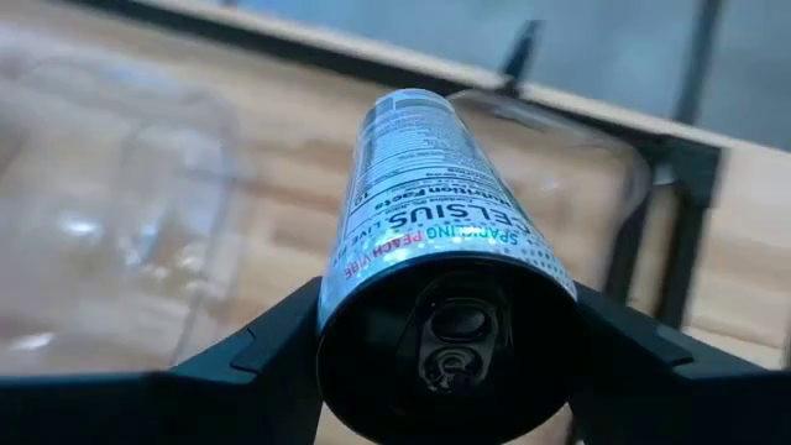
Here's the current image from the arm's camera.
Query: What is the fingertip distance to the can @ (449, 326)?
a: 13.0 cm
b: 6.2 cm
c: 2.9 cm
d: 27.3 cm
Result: c
